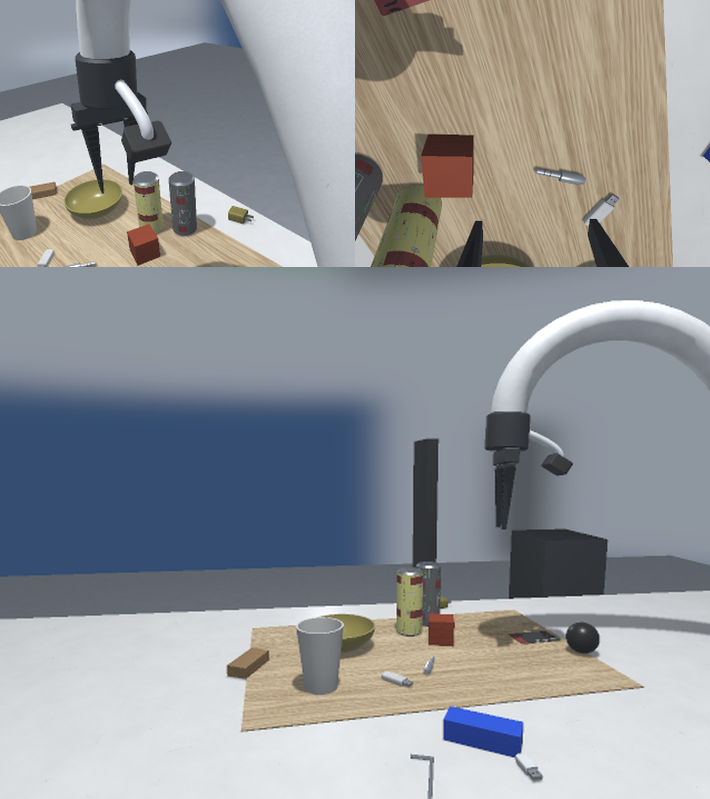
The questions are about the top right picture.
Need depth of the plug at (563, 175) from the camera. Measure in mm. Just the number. 386
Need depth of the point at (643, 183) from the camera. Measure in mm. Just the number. 419
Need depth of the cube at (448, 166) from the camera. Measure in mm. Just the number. 321
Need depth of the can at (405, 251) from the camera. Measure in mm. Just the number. 282
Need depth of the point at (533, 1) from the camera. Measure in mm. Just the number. 316
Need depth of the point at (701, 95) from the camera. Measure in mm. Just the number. 379
